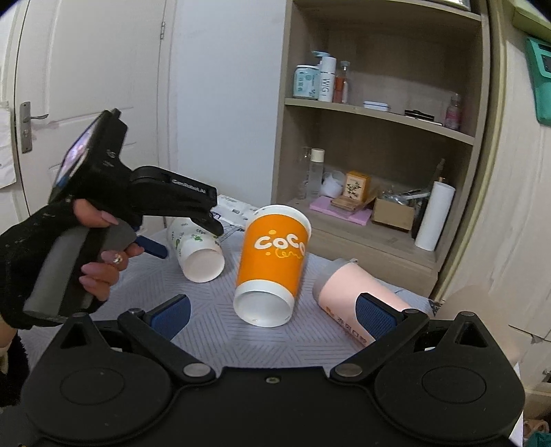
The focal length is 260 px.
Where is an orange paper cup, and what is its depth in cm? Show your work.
Pixel: (278, 231)
Edges: (241, 259), (301, 272)
Size in the image = √((301 − 241)² + (272 − 259)²) = 61 px
True size ≈ 6.7 cm
Depth = focal length × true size / size in the image = 260 × 6.7 / 61 = 28.6 cm
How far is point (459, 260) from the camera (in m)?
0.447
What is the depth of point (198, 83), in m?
1.065
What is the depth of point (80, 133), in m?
0.795
